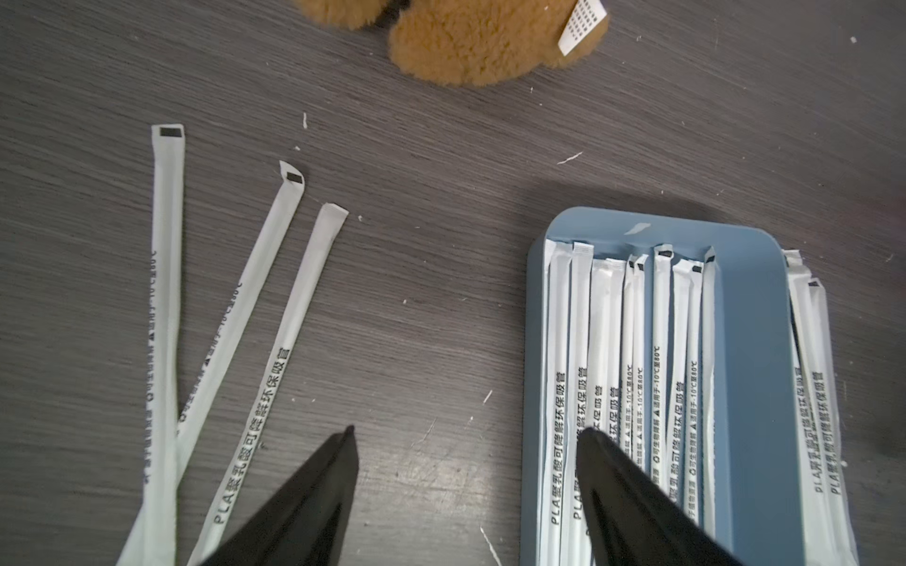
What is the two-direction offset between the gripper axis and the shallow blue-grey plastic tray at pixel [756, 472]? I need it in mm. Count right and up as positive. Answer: [212, -132]
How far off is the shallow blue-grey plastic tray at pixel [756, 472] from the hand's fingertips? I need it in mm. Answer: 262
